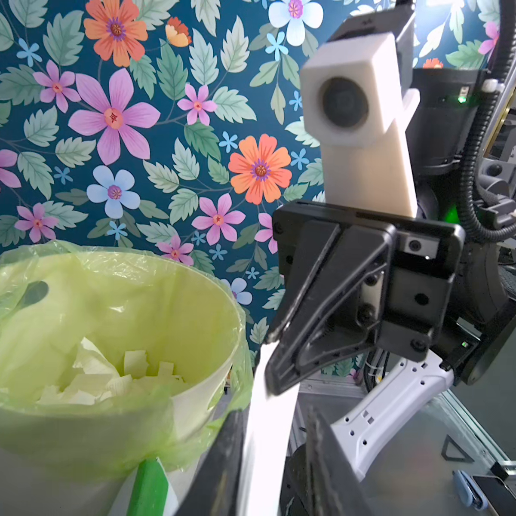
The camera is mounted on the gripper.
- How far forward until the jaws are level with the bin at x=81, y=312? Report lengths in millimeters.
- 256 mm
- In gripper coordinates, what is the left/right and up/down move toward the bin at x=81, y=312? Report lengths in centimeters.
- 26.6 cm left, then 14.7 cm down
